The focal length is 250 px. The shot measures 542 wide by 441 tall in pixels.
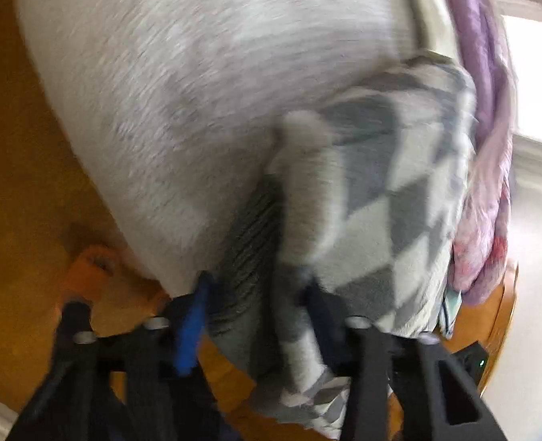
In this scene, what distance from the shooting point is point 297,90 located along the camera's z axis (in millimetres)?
114

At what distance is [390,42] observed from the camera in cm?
15.6

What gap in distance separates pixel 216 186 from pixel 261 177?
0.073 ft

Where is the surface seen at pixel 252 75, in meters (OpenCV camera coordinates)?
(-0.008, -0.066, 0.098)

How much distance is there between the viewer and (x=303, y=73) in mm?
113

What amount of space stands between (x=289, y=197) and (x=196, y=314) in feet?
0.197

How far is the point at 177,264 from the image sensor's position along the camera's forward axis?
11.3 cm

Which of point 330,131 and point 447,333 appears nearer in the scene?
point 330,131

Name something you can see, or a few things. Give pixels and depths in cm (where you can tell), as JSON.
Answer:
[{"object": "ribbed dark grey hem", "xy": [248, 236], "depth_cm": 10.9}, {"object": "crumpled purple quilt", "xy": [488, 124]}]

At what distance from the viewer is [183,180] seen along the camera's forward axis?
10.0 cm

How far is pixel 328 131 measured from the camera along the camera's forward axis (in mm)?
93

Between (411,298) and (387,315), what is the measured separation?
3.3 centimetres

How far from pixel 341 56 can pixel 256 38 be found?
0.210ft

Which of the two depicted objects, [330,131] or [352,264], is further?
[352,264]

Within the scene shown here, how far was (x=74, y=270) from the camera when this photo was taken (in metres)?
0.446

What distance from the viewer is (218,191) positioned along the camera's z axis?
108 mm

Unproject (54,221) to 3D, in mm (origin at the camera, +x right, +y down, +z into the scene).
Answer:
(-538, 6, 434)

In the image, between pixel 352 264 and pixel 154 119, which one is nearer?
pixel 154 119
